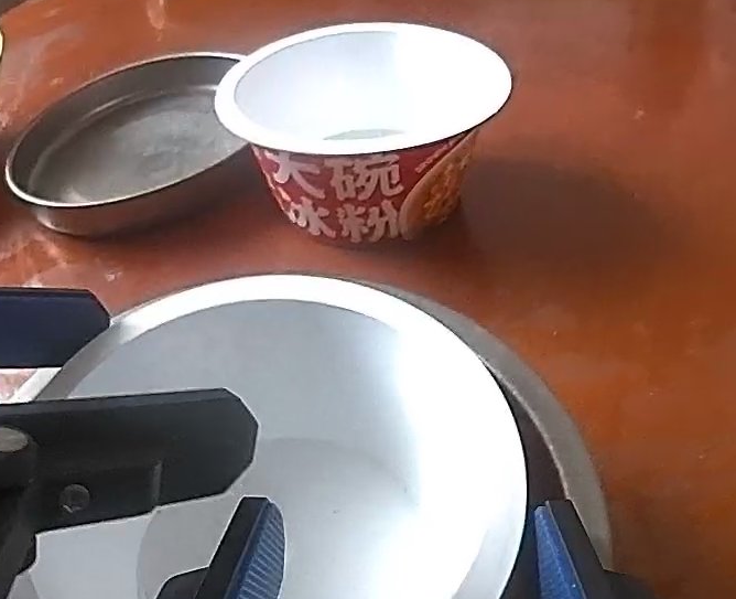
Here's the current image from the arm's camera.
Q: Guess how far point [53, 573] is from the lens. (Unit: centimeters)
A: 11.9 centimeters
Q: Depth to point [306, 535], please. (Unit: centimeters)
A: 15.1 centimeters
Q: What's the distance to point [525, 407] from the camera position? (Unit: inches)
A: 5.6 inches
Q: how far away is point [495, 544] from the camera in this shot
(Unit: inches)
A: 4.2 inches
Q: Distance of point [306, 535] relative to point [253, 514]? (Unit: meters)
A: 0.047 meters
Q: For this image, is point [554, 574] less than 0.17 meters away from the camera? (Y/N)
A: Y
